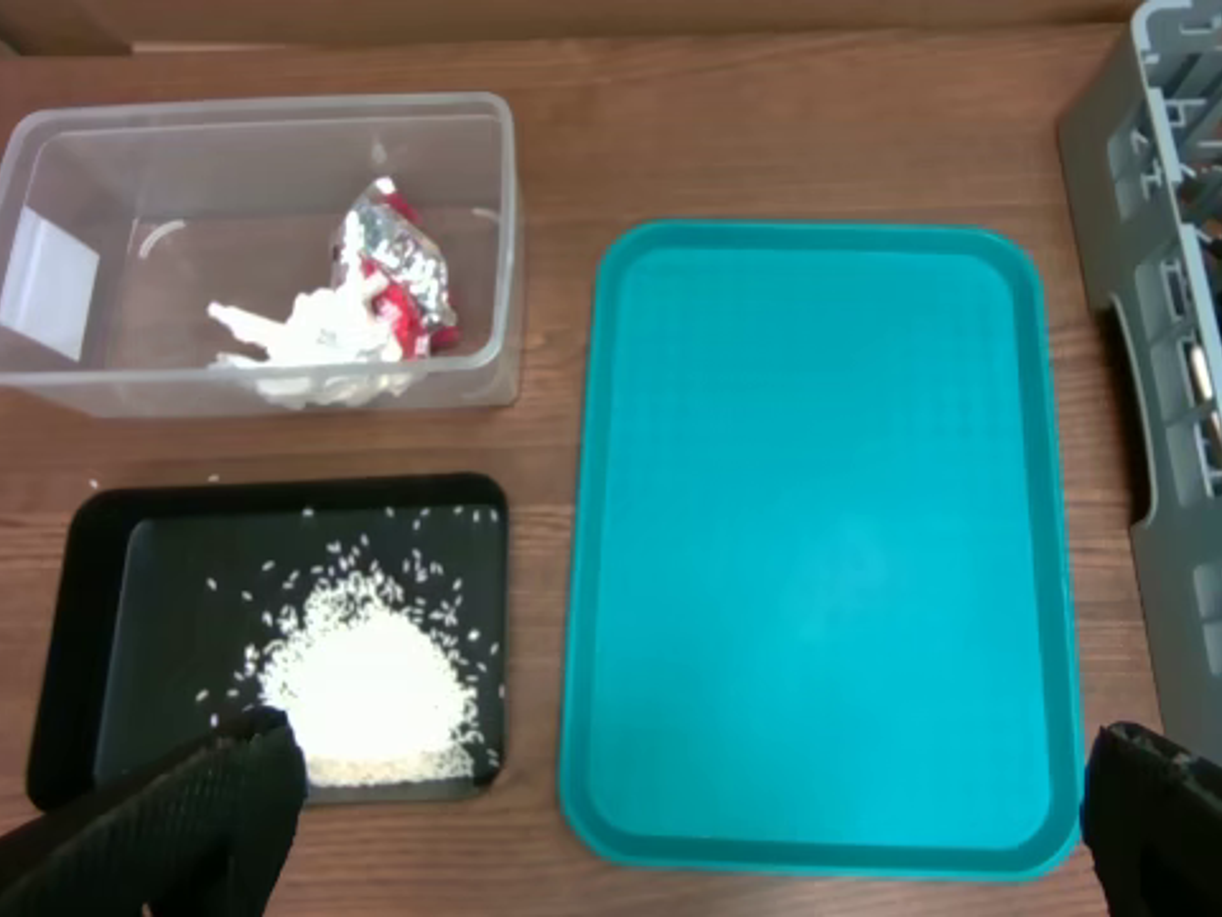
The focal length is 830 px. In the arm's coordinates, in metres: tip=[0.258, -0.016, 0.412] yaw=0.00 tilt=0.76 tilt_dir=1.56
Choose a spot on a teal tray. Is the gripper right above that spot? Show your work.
Teal tray: at (826, 717)
Where the gripper would land: (686, 725)
Gap right in the image ≈ 0.085 m
Gap up in the image ≈ 0.005 m
Image right, in the arm's axes = (cos(yaw), sin(yaw)) = (cos(0.00), sin(0.00)) = (1.000, 0.000)
Image up, in the arm's axes = (-sin(yaw), cos(yaw)) = (0.000, 1.000)
Move = gap right × image right + gap up × image up = 0.085 × (1.000, 0.000) + 0.005 × (0.000, 1.000) = (0.085, 0.005) m
Target = tip + move = (0.258, -0.016) + (0.085, 0.005) = (0.343, -0.011) m
Length of the move = √(0.085² + 0.005²) = 0.085 m
Lined up (within 0.02 m)? 0.085 ≥ 0.02, so no
